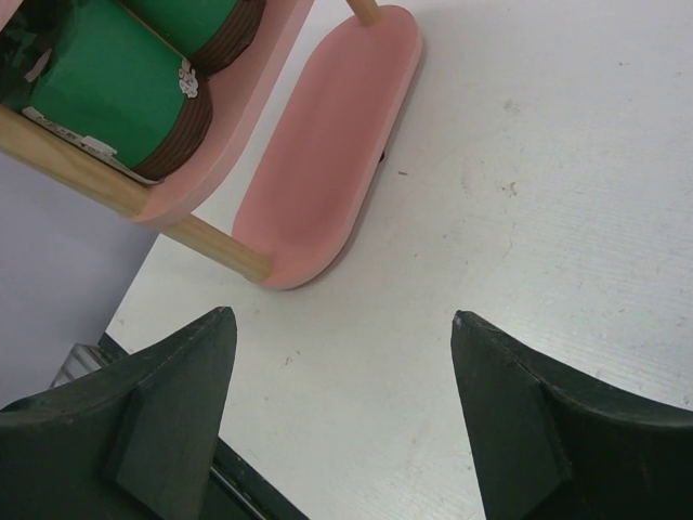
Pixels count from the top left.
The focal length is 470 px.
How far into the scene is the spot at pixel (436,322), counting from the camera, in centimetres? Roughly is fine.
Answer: I'd estimate 43 cm.
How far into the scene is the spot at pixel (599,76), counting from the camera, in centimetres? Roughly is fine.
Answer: I'd estimate 43 cm.
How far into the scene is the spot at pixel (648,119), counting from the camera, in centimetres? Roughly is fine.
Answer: I'd estimate 39 cm.
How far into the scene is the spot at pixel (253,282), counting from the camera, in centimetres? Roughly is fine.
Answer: I'd estimate 53 cm.
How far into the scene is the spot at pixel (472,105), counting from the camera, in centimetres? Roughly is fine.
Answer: I'd estimate 50 cm.
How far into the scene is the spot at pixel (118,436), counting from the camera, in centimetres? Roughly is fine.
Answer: I'd estimate 7 cm.
